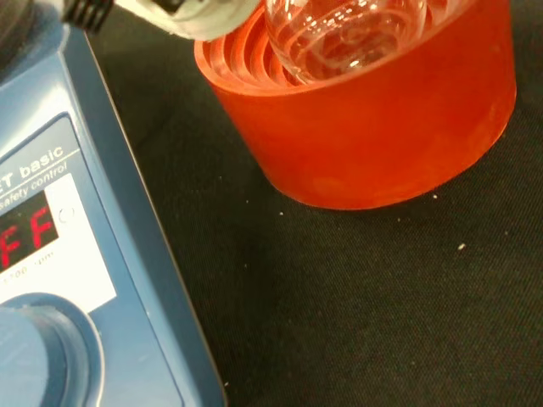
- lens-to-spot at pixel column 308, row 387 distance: 13.4 cm
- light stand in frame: false
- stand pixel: column 373, row 127
